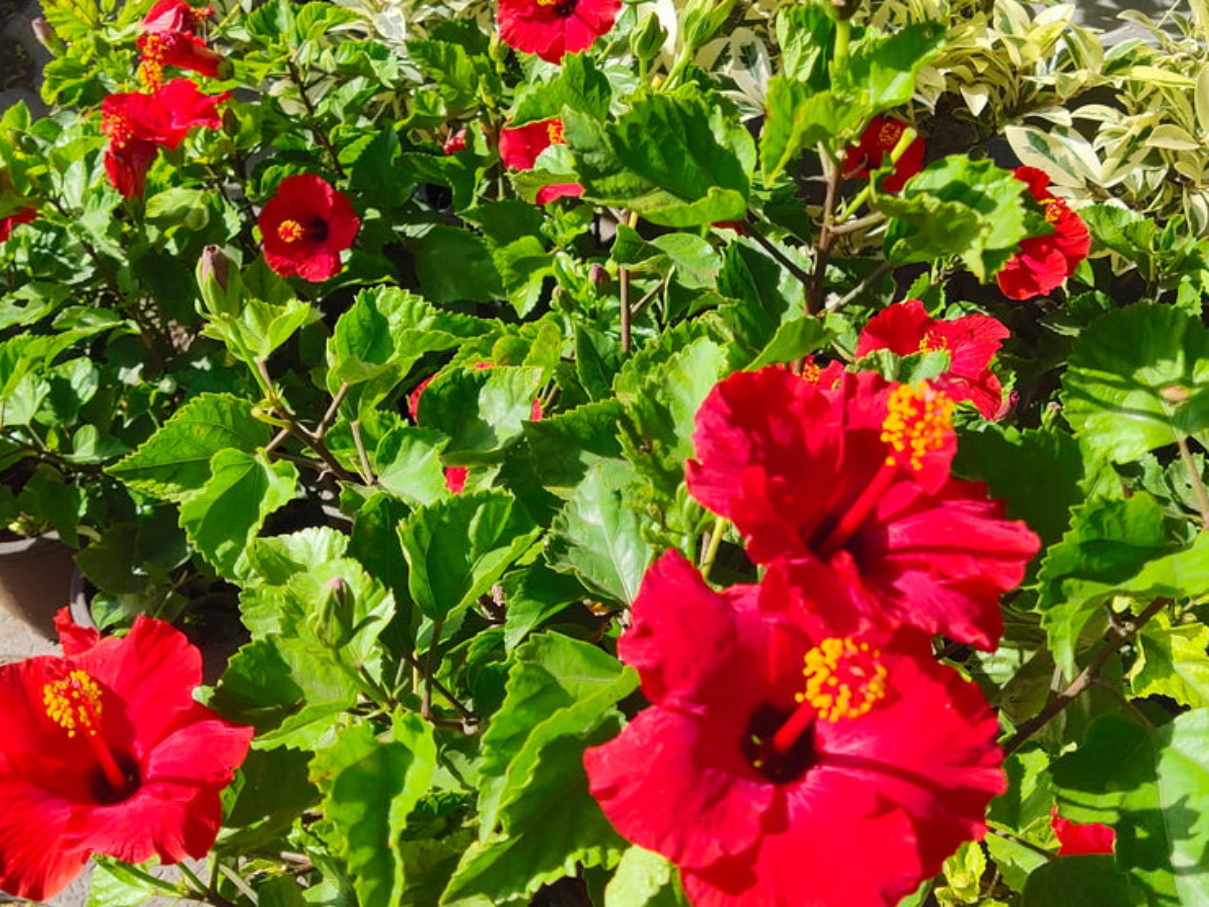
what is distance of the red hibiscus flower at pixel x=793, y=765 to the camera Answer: Judging by eye, the red hibiscus flower at pixel x=793, y=765 is 72.5 cm from the camera.
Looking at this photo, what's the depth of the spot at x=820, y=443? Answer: Relative to the camera, the spot at x=820, y=443 sits at a depth of 72.9 cm.
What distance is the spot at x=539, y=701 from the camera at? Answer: The spot at x=539, y=701 lies at roughly 76.0 cm from the camera.
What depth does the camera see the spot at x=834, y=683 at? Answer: The camera's distance to the spot at x=834, y=683 comes out to 69.2 cm.
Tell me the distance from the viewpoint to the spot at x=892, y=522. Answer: The spot at x=892, y=522 lies at roughly 74.5 cm from the camera.
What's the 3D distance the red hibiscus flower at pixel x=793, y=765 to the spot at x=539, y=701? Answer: The distance separating the red hibiscus flower at pixel x=793, y=765 and the spot at x=539, y=701 is roughly 9.7 cm.
